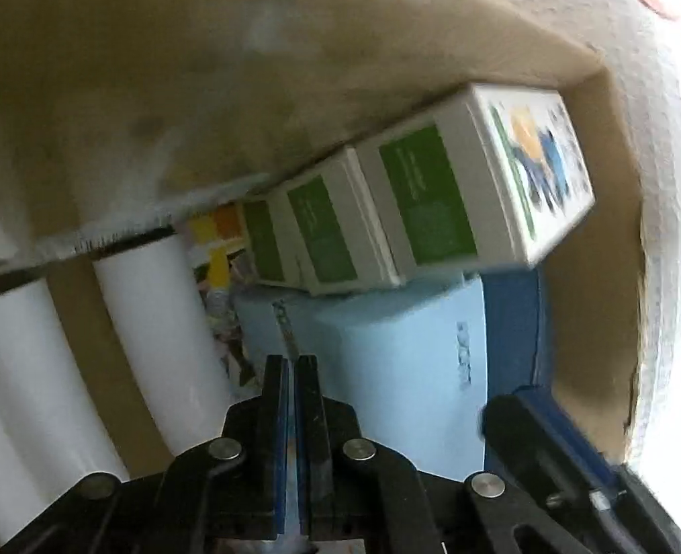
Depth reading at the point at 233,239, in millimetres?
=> roughly 232 mm
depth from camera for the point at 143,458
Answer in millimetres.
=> roughly 216 mm
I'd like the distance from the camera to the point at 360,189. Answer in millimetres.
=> roughly 163 mm
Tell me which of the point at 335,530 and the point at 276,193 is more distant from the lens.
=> the point at 276,193
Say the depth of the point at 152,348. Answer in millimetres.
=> roughly 197 mm
